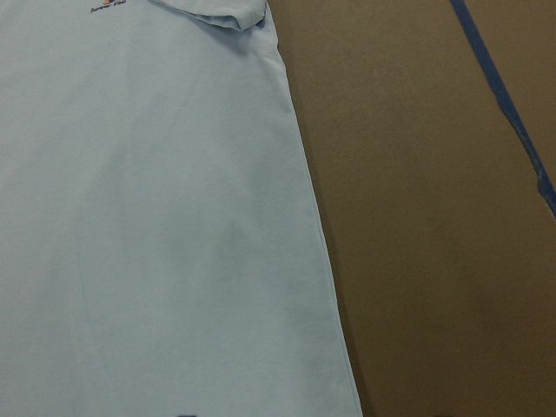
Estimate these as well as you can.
Checking: how far is the surface at <510, 189> from my camera right now? Use a full sentence.

The distance between the lens and the surface at <510, 189> is 27.4 centimeters.

whether the surface at <300, 189> is farther from the viewer than the surface at <398, 363>
(yes/no)

Yes

Could you estimate how far the surface at <181, 226> is from the camera? Use a full sentence.

The camera sees the surface at <181, 226> at a depth of 31.3 centimeters.

How much distance separates the camera from the surface at <311, 167>? Use a full sentence.

The surface at <311, 167> sits 30.9 centimeters from the camera.

How far away does the surface at <333, 258> sit from the point where this was shot? Use a full sentence.

The distance from the camera to the surface at <333, 258> is 28.4 centimeters.

How far does the surface at <300, 189> sit from the surface at <398, 363>? Use a full sentence.

distance from the surface at <398, 363> to the surface at <300, 189> is roughly 13.7 centimeters

How far back from the lens is the surface at <412, 100>? Use a full sentence.

The depth of the surface at <412, 100> is 30.9 centimeters.

